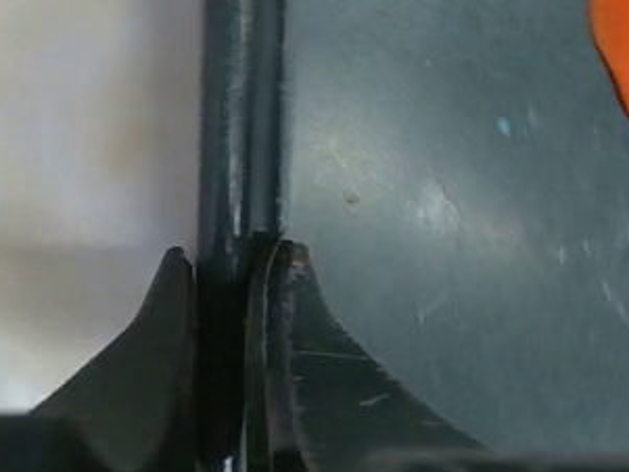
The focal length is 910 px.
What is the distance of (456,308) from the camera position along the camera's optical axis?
166mm

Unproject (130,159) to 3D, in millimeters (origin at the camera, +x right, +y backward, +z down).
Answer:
(-30, -146, -13)

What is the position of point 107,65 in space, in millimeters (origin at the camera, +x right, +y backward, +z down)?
(-33, -140, -27)

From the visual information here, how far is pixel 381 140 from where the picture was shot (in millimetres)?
153

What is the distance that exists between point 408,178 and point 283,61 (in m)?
0.030

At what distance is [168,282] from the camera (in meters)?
0.125

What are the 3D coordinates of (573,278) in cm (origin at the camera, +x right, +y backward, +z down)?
(4.6, -16.8, 0.7)

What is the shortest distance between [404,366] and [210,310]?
0.063 metres

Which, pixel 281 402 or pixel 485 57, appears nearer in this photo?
pixel 281 402

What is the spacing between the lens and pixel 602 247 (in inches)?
6.57

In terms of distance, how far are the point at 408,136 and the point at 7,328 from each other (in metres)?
0.075

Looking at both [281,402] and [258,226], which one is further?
[258,226]

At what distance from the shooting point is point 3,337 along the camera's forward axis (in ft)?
0.498

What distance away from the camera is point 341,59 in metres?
0.148

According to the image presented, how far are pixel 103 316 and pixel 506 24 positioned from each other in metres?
0.084

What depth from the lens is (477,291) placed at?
165 mm

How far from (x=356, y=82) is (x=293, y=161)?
0.055 feet

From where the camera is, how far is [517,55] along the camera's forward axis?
152 mm

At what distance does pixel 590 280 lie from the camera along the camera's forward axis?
0.554 feet

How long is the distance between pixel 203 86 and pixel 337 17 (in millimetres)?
24
